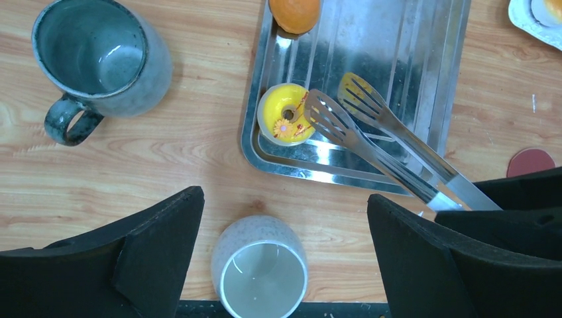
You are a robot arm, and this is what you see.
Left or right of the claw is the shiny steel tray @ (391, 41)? Right.
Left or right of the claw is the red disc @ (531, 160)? Right.
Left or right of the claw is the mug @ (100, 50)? Left.
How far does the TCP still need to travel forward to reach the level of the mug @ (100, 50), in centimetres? 18.4 cm.
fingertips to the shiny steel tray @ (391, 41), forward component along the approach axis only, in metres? 0.268 m.
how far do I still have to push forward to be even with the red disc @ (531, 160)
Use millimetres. 190 mm.
